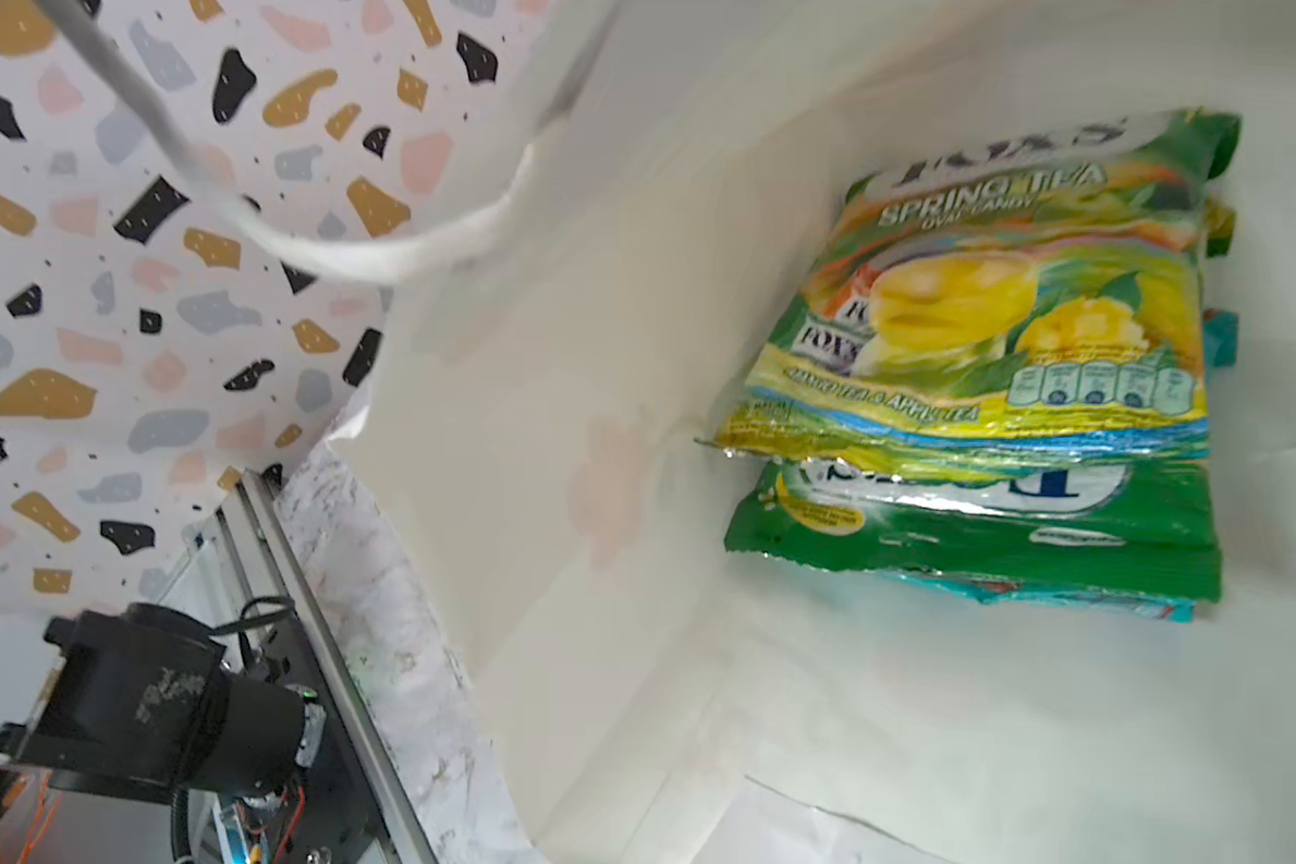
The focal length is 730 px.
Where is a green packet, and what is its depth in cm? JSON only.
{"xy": [1121, 534], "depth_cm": 19.2}
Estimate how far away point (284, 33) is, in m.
0.567
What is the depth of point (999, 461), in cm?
20.5
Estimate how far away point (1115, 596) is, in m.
0.199
